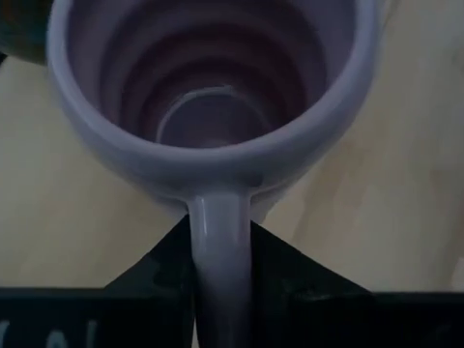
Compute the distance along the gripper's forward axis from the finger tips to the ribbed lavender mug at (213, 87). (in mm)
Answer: Approximately 60 mm
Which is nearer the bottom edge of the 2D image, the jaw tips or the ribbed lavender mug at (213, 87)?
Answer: The jaw tips
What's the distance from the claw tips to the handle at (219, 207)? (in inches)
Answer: Approximately 1.3 in
